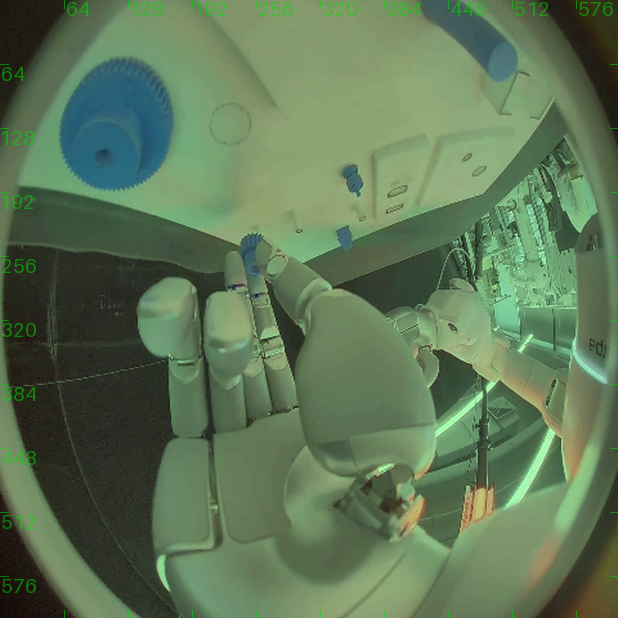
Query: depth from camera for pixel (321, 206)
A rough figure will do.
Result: 18 cm.
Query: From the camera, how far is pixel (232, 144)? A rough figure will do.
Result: 8 cm.
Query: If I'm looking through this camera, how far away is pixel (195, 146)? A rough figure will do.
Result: 7 cm.
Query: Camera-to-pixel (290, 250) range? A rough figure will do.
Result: 27 cm.
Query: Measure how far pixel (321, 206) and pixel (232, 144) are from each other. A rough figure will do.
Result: 11 cm.
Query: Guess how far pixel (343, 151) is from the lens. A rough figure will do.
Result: 11 cm.
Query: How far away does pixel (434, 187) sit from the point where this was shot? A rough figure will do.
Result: 16 cm.
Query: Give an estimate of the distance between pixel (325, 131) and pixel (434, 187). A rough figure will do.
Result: 16 cm.
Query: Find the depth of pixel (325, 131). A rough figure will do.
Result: 9 cm.
